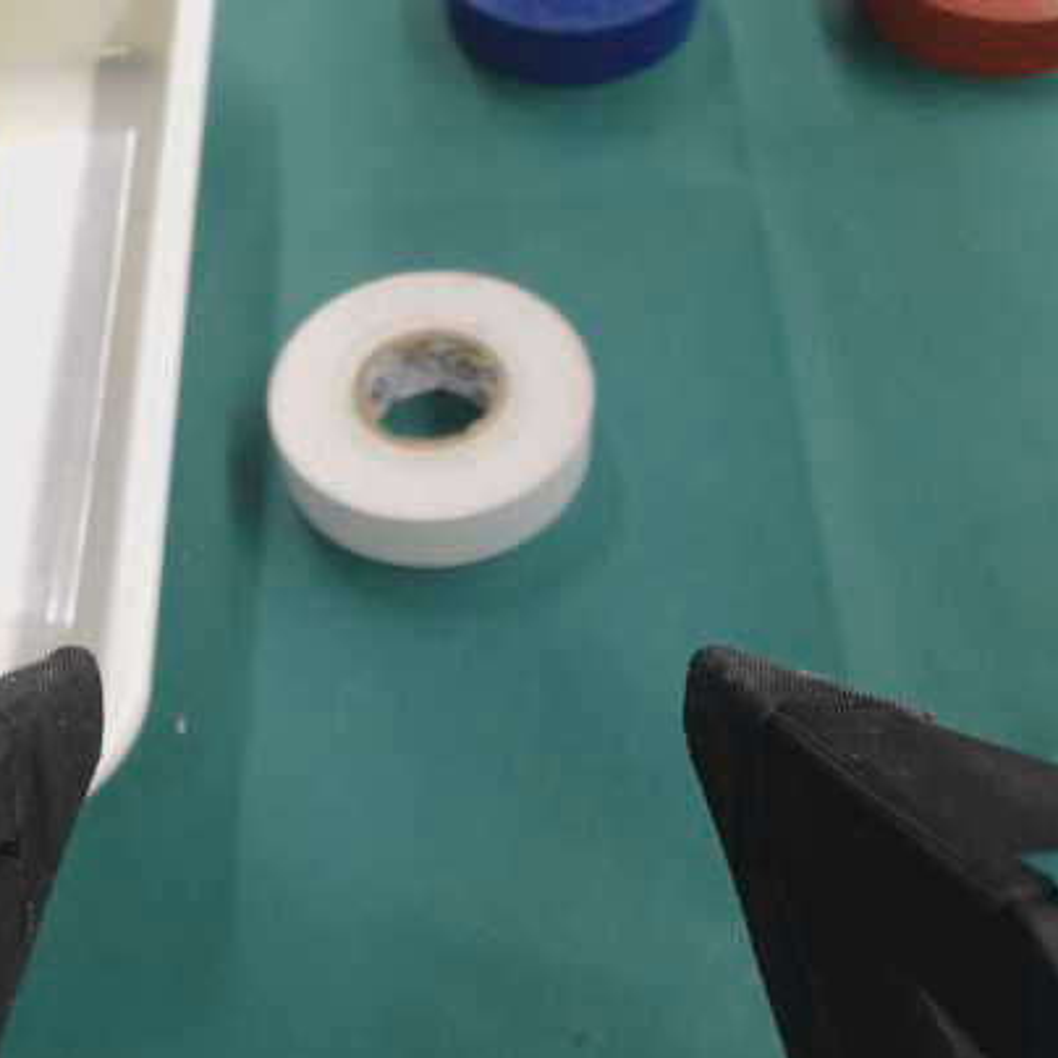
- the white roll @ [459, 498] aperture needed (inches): 3
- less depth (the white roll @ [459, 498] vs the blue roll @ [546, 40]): white roll
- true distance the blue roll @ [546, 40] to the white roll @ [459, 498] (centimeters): 16
